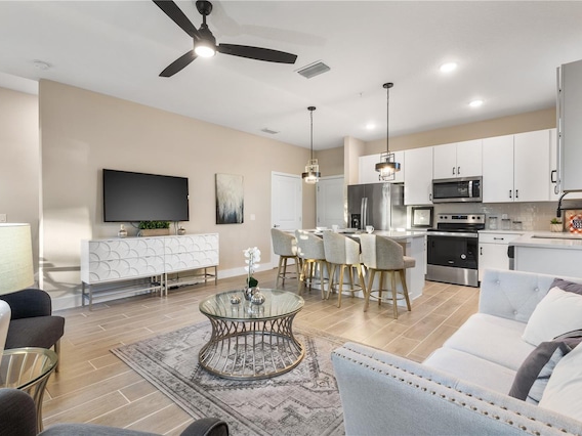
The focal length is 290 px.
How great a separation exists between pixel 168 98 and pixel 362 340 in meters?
4.05

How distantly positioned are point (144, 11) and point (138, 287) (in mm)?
3443

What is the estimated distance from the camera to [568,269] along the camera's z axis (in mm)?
2304

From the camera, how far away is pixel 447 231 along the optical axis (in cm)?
509

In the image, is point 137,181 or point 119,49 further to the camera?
point 137,181

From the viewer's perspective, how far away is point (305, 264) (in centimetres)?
441

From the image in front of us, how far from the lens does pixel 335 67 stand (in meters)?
3.32

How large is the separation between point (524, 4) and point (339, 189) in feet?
16.0

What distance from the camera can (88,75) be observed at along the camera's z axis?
348 cm

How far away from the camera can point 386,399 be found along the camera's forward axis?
675 millimetres

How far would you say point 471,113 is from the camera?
4.87 meters

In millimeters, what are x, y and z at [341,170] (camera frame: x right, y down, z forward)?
(1218, -1151, 7065)

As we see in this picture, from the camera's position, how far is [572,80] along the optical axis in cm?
224

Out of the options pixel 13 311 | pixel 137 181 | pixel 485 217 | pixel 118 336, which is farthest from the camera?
pixel 485 217

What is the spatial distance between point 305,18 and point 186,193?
331cm

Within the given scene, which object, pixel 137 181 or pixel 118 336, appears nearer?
pixel 118 336

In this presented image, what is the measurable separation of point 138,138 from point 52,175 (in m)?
1.24

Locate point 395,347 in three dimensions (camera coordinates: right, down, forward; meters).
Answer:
(0.92, 1.15, 2.60)

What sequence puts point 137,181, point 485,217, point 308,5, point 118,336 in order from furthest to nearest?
point 485,217, point 137,181, point 118,336, point 308,5

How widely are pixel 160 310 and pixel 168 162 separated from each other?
238cm

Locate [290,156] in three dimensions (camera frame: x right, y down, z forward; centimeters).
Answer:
(-2, -147, 694)

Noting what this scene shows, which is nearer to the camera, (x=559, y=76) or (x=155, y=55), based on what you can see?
(x=559, y=76)

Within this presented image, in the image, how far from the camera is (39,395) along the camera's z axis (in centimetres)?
122
